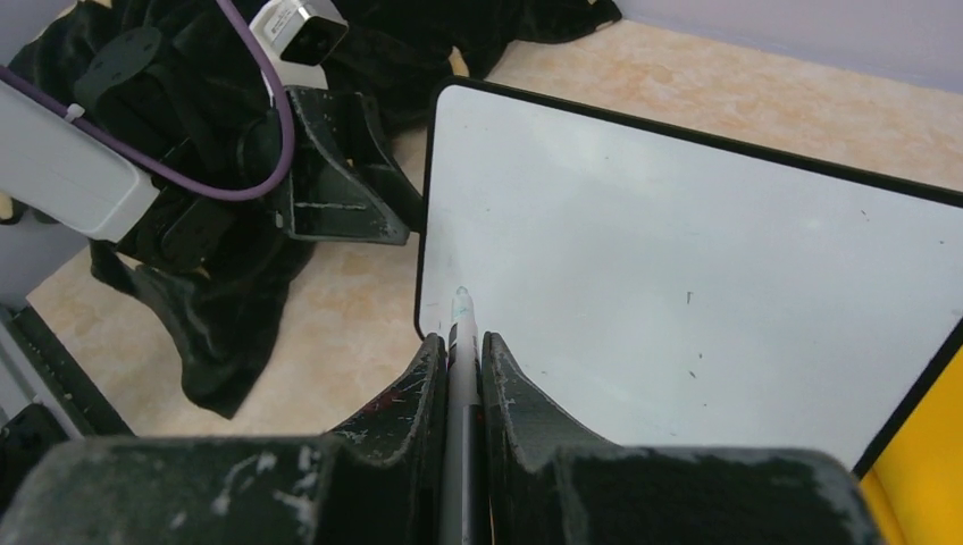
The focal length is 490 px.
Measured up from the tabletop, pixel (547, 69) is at 0 mm.
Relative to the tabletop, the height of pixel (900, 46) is 27 mm.
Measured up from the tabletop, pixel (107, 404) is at 0 mm.
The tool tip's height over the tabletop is 248 mm.
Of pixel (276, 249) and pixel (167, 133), pixel (167, 133) is higher.
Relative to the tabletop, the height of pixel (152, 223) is 160 mm.
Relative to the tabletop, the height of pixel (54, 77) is 201 mm.
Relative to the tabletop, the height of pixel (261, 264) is 48 mm.
